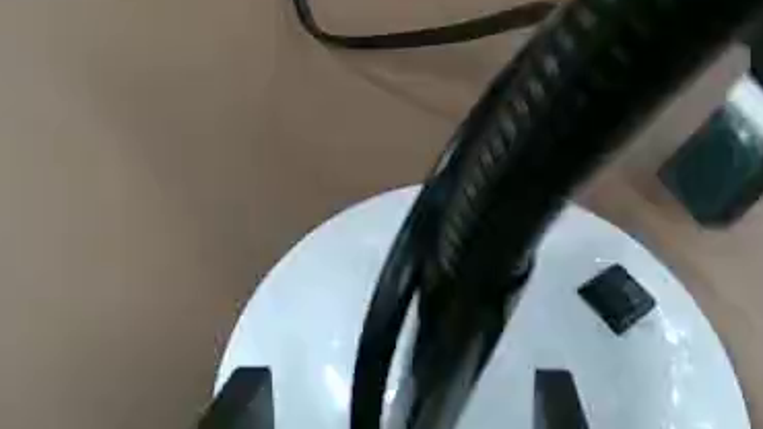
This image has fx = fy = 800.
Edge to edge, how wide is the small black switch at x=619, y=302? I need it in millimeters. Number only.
16
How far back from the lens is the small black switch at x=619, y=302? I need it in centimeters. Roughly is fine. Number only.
22
